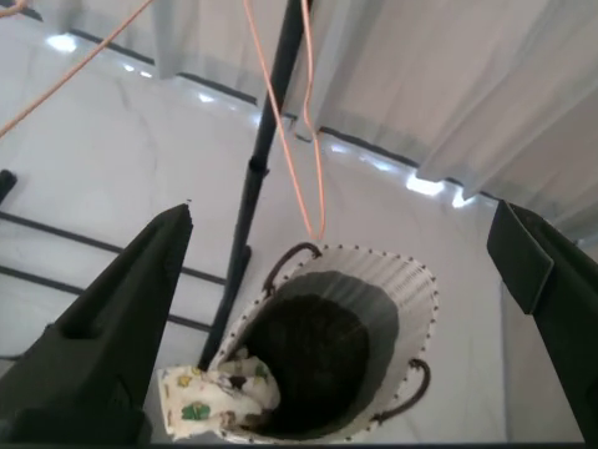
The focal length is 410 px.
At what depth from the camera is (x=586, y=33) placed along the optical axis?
3.238 ft

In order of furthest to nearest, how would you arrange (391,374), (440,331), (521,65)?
(440,331), (521,65), (391,374)

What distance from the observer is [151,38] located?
1.406 m

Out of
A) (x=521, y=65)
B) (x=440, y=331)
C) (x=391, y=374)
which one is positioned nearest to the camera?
(x=391, y=374)

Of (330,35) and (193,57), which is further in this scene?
(193,57)

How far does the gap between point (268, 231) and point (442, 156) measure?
2.256 feet

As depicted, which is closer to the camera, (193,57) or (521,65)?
(521,65)

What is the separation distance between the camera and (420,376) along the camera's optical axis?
1024mm

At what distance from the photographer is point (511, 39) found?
1.067 meters

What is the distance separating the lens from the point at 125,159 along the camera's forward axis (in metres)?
1.313

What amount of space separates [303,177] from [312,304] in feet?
1.665

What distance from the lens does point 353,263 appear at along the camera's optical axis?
0.910 meters

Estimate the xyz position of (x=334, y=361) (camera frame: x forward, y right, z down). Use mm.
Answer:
(1122, 98, 381)

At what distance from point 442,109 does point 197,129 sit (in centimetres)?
84.7

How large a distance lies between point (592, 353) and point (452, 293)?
135.0cm

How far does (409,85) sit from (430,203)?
0.463 metres

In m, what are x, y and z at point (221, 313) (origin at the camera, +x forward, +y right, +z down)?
(1.141, -0.220, 0.251)

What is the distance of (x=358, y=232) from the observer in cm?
140.4

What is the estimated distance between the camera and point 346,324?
1120 mm

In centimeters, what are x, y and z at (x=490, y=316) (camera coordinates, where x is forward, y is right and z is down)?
(138.7, 66.8, 32.1)

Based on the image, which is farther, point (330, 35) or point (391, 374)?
point (330, 35)

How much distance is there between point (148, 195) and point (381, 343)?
32.73 inches

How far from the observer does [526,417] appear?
116.6cm
